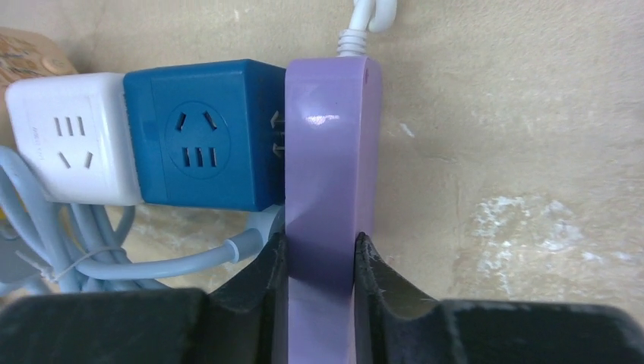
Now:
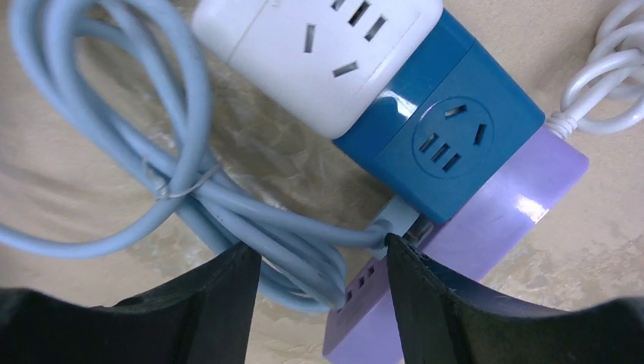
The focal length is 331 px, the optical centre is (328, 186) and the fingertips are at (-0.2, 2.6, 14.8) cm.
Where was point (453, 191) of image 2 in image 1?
[232, 178]
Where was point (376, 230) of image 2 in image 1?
[227, 244]
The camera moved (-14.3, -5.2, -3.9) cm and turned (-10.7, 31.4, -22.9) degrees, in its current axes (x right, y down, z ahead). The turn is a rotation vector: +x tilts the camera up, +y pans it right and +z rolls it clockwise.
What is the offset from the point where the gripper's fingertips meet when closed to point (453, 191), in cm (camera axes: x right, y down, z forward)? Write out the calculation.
Match in image 1: (232, 178)
Lens distortion: small
With the camera's turn undone = (232, 178) rotated by (10.7, -31.4, 22.9) degrees = (-4, -4)
Shift in x = -4 - 453 = -457 px
Pixels from centre = -4 - 328 = -332 px
Depth = (focal length · move right - pixels from centre · move ahead) / shift = (331 · (-14.3) - (-332) · (-3.9)) / (-457) = (-4733.3 - 1294.8) / (-457) = -6028.1 / (-457) = 13.2 cm
Right of the camera = (x - centre x) · depth / focal length = (453 - 328) · 13.2 / 331 = 5.0 cm
Down from the camera = (y - centre y) · depth / focal length = (191 - 186) · 13.2 / 331 = 0.2 cm
Offset = (right, down, depth) - fingertips = (5.0, 0.2, 13.2) - (-0.2, 2.6, 14.8) = (5.2, -2.4, -1.6) cm
Between the fingers? no
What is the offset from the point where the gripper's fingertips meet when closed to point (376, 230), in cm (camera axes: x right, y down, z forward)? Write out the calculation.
Match in image 1: (227, 244)
Lens distortion: small
With the camera's turn undone = (227, 244) rotated by (10.7, -31.4, 22.9) degrees = (-48, 82)
Shift in x = -48 - 376 = -424 px
Pixels from centre = -48 - 328 = -376 px
Depth = (focal length · move right - pixels from centre · move ahead) / shift = (331 · (-14.3) - (-376) · (-3.9)) / (-424) = (-4733.3 - 1466.4) / (-424) = -6199.7 / (-424) = 14.6 cm
Right of the camera = (x - centre x) · depth / focal length = (376 - 328) · 14.6 / 331 = 2.1 cm
Down from the camera = (y - centre y) · depth / focal length = (230 - 186) · 14.6 / 331 = 1.9 cm
Offset = (right, down, depth) - fingertips = (2.1, 1.9, 14.6) - (-0.2, 2.6, 14.8) = (2.3, -0.7, -0.2) cm
Between the fingers? maybe
